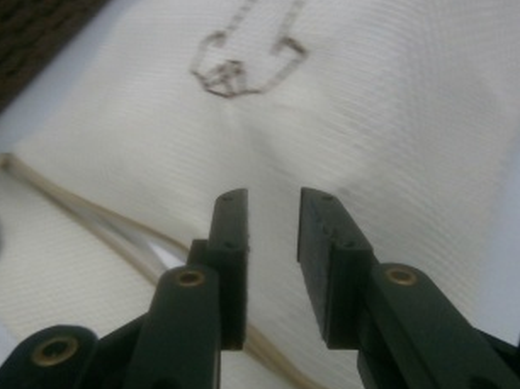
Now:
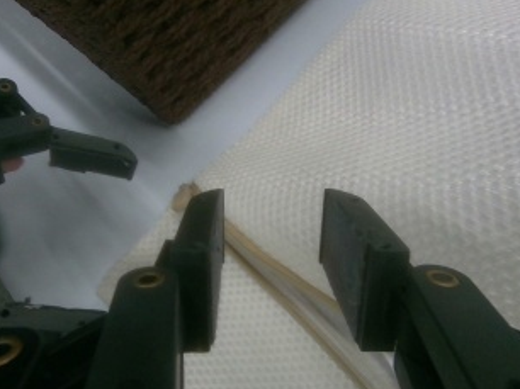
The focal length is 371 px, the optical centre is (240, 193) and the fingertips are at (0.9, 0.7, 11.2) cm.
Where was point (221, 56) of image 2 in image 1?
[2, 78]
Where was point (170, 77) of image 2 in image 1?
out of view
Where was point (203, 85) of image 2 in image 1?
out of view
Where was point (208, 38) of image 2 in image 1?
out of view
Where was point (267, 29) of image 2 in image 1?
[42, 54]
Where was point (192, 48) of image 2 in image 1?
out of view
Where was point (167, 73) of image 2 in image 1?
out of view
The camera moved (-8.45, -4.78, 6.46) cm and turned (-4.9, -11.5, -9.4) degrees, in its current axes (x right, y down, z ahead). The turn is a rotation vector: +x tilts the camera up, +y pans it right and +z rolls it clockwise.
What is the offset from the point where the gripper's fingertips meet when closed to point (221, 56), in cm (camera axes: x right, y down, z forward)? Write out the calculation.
Match in image 1: (2, 78)
Lens distortion: small
Corrected for the turn = (2, 78) rotated by (4.9, 11.5, 9.4) degrees = (112, 25)
Shift in x = 112 - 221 = -109 px
Pixels from centre = 112 - 240 = -128 px
Depth = (focal length · move right - pixels from centre · move ahead) / shift = (371 · (-8.45) - (-128) · 6.46) / (-109) = (-3134.95 - (-826.88)) / (-109) = -2308.07 / (-109) = 21.2 cm
Right of the camera = (x - centre x) · depth / focal length = (221 - 240) · 21.2 / 371 = -1.1 cm
Down from the camera = (y - centre y) · depth / focal length = (56 - 193) · 21.2 / 371 = -7.8 cm
Offset = (right, down, depth) - fingertips = (-1.1, -7.8, 21.2) - (0.9, 0.7, 11.2) = (-2.0, -8.5, 10.0) cm
Would the fingertips close on that exact spot? no
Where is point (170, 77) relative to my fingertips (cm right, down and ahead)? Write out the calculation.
Match in image 1: out of view, so can't triangulate
Estimated depth ≈ 19.1 cm
Right of the camera = (x - centre x) · depth / focal length = (170 - 240) · 19.1 / 371 = -3.6 cm
Down from the camera = (y - centre y) · depth / focal length = (77 - 193) · 19.1 / 371 = -6.0 cm
Offset = (right, down, depth) - fingertips = (-3.6, -6.0, 19.1) - (0.9, 0.7, 11.2) = (-4.5, -6.7, 7.9) cm
Would the fingertips close on that exact spot? no
